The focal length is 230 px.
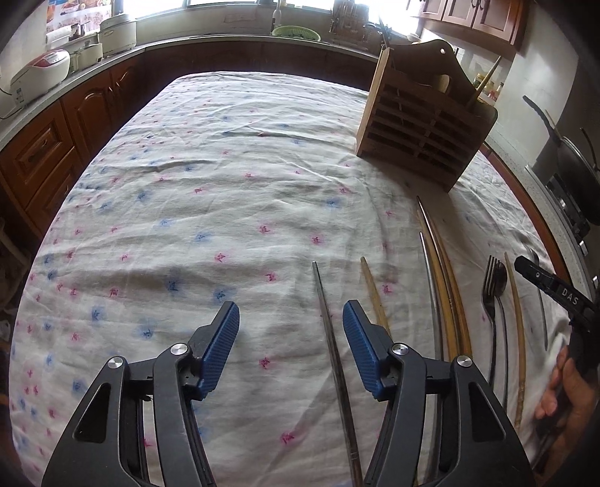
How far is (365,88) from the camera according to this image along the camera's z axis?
1.087 meters

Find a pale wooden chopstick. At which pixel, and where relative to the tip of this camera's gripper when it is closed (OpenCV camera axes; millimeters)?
(373, 292), offset (59, -2, 20)

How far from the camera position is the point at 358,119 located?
32.3cm

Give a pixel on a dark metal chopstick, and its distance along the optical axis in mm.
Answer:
[330,337], 129 mm

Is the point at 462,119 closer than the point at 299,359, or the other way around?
the point at 299,359

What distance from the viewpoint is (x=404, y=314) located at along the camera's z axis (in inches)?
5.67

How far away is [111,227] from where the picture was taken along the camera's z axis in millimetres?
148

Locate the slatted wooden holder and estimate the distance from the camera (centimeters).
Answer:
[420,139], 21.3 centimeters

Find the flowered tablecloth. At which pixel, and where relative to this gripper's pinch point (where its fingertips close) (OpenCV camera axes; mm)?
(233,157), offset (-55, -122, 82)

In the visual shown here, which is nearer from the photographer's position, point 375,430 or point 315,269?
point 375,430

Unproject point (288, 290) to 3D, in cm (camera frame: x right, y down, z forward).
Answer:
(0.0, 2.8, 14.3)

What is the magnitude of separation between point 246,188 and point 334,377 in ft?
0.514

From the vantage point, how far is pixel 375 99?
19.5cm

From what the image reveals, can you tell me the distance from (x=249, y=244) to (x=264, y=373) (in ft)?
0.280

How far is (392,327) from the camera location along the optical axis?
137 millimetres

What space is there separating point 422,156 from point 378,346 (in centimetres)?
24.6

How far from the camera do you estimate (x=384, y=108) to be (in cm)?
20.0

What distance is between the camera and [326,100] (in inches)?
14.01

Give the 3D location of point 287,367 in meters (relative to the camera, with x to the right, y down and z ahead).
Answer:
(-0.001, 0.067, 0.116)

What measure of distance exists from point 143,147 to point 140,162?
0.035 meters

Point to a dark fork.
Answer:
[491,300]

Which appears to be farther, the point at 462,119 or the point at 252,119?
the point at 252,119
